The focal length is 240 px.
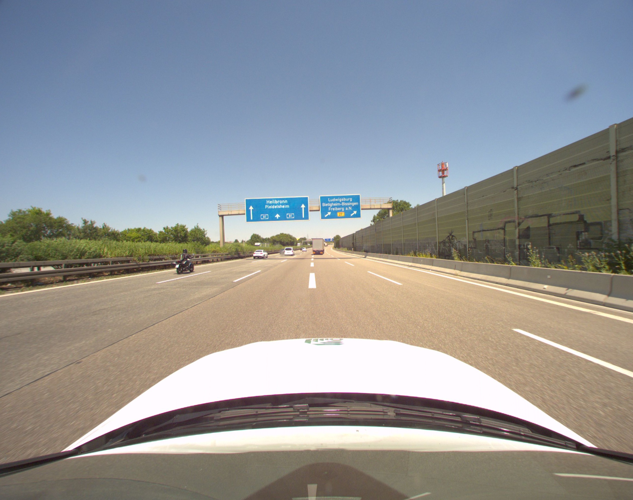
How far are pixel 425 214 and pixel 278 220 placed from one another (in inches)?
792

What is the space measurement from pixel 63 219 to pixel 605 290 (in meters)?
49.4

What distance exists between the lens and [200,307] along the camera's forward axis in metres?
6.24

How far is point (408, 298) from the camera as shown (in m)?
7.15

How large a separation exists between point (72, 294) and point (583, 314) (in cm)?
1503

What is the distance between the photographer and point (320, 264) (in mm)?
24210

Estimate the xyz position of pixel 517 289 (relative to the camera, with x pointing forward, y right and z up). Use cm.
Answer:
(865, 718, -149)

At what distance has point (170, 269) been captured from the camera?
45.5 ft

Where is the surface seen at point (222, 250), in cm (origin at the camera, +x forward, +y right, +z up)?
(3323, -1383, -23)

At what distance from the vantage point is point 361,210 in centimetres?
3453

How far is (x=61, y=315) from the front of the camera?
5645 millimetres

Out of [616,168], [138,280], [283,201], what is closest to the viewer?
[616,168]

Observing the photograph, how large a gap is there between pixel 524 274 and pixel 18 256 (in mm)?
20827

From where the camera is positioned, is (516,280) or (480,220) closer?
(516,280)

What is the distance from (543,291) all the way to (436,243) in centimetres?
1242

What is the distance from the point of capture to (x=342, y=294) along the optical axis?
793cm

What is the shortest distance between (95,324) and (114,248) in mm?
13389

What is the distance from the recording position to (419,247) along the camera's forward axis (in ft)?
76.9

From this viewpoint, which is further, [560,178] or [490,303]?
[560,178]

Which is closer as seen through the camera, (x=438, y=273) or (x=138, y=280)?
(x=138, y=280)

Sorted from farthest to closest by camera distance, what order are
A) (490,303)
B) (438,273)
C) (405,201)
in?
(405,201)
(438,273)
(490,303)

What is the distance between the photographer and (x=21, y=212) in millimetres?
29041

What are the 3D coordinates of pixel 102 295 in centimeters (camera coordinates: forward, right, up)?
(819, -754, -159)
